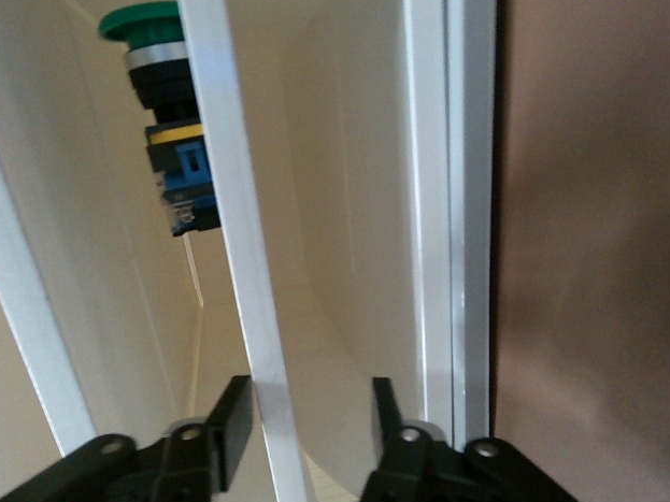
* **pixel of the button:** 160,113
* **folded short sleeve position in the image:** Folded short sleeve not found
